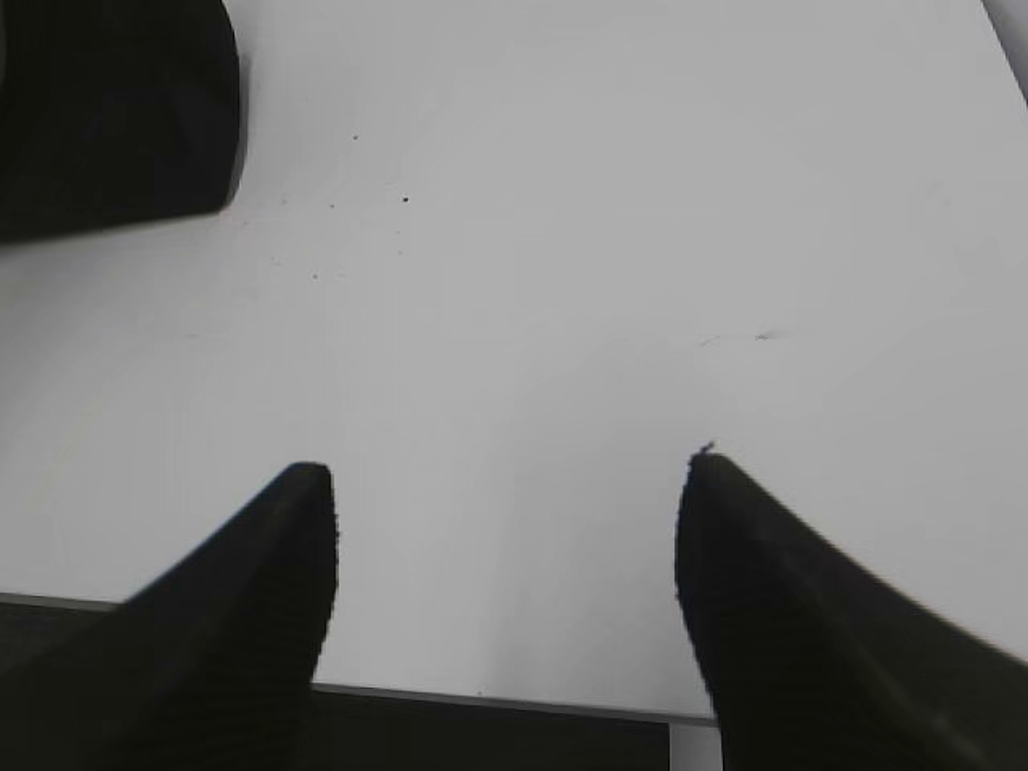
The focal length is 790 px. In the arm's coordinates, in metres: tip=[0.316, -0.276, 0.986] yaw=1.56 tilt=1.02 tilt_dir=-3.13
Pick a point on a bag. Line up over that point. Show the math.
Bag: pixel (113, 114)
Going straight down, the gripper lands at: (529, 741)
Error right in the picture ~ -0.201 m
Error up in the picture ~ 0.284 m
Picture right, in the arm's axes = (cos(yaw), sin(yaw)) = (cos(1.56), sin(1.56)) = (0.011, 1.000)
Picture up, in the arm's axes = (-sin(yaw), cos(yaw)) = (-1.000, 0.011)
Move = error right * picture right + error up * picture up = -0.201 * (0.011, 1.000) + 0.284 * (-1.000, 0.011) = (-0.286, -0.198) m
Goal = tip + move = (0.316, -0.276) + (-0.286, -0.198) = (0.030, -0.474) m
Distance to move = sqrt((-0.286)**2 + (-0.198)**2) = 0.348 m
Lined up already (within 0.02 m)? 0.348 >= 0.02, so no
